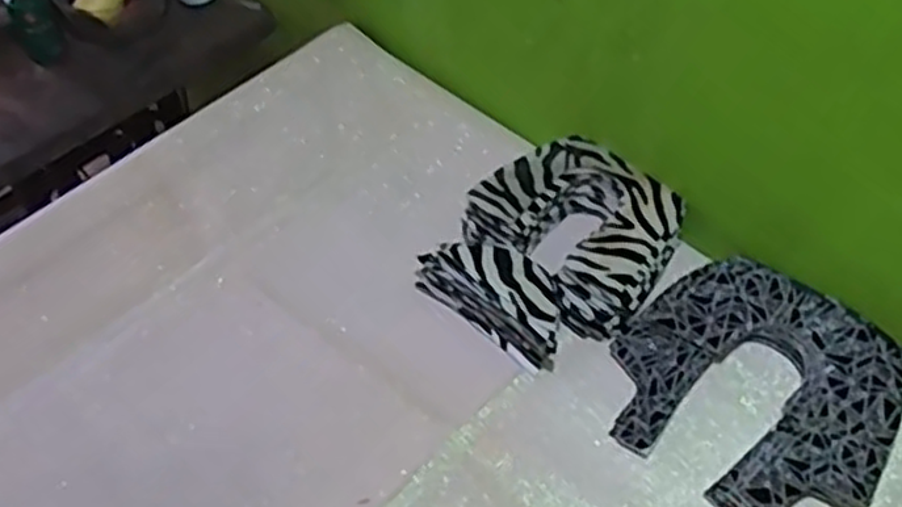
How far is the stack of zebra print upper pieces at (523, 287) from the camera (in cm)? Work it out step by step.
Endpoints: (622, 159), (494, 342)
Actual span ≈ 18.5 cm
Apparent span = √((622 - 494)² + (342 - 159)²) = 223 px
Focal length ≈ 880 px
Depth = focal length × actual span / apparent span = 880 × 18.5 / 223 = 73.0 cm
